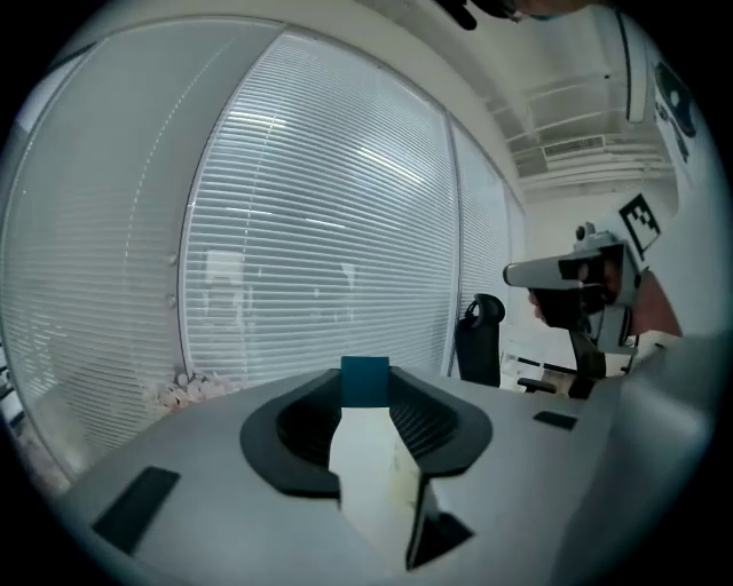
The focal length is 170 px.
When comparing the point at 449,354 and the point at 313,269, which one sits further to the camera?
the point at 449,354

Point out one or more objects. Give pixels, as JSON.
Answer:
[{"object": "window blinds", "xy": [321, 253]}, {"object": "teal toy block", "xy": [364, 380]}]

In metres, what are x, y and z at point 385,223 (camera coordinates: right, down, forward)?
(0.069, -0.236, 0.589)

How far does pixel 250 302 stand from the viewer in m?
0.383

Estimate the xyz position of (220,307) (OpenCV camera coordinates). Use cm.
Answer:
(-35.2, 4.2, 34.4)

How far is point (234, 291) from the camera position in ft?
1.183

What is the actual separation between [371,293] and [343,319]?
131 mm

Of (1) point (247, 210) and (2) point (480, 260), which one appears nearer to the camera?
(1) point (247, 210)

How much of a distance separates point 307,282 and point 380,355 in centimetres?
37.5

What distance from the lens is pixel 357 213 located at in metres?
0.529

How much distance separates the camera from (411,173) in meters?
0.648

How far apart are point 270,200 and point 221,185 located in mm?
136

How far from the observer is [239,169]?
334 millimetres

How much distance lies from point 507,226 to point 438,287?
1403 millimetres

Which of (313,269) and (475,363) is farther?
(475,363)

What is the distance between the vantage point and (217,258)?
333 mm

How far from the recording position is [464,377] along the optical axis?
0.700 metres

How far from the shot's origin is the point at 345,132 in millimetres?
477
